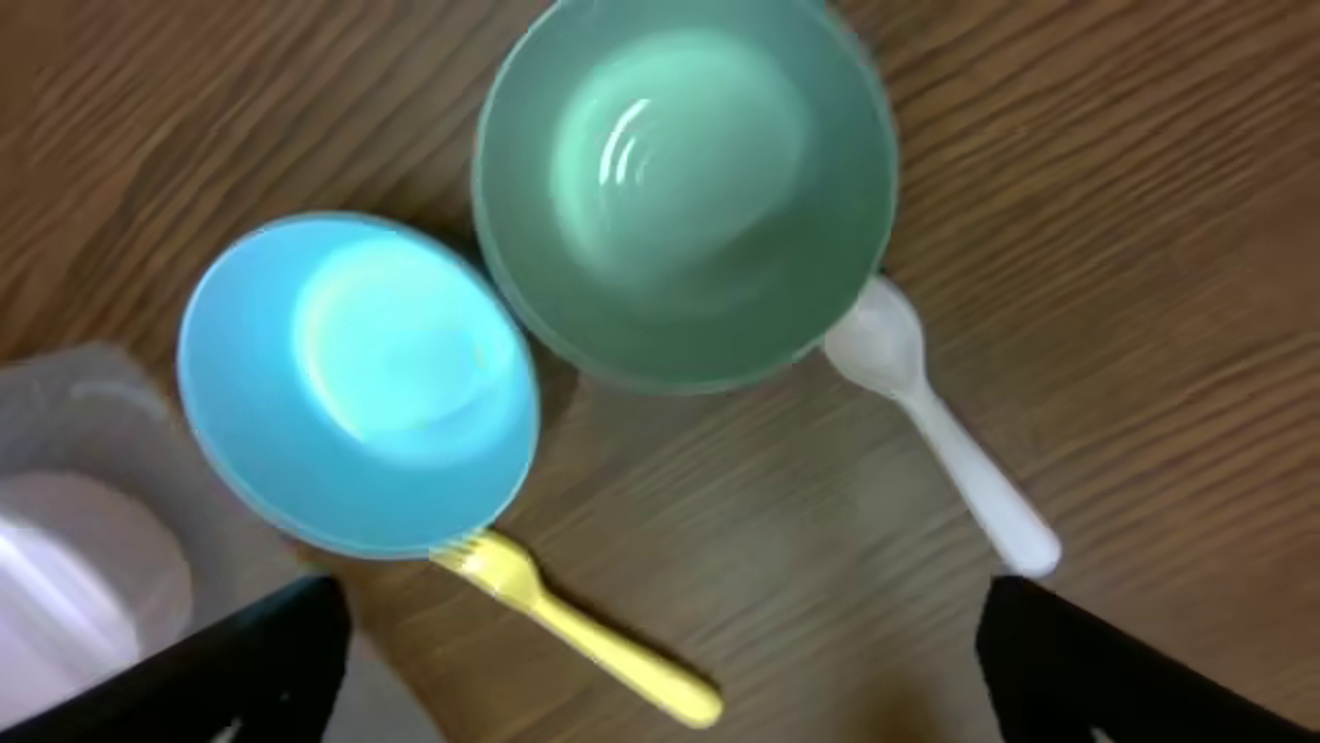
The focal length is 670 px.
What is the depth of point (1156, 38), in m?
0.21
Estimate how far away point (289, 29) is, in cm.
22.3
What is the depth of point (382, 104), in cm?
23.0
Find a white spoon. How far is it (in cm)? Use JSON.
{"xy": [873, 341], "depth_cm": 23.8}
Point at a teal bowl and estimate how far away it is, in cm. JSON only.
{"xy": [359, 378], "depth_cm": 26.5}
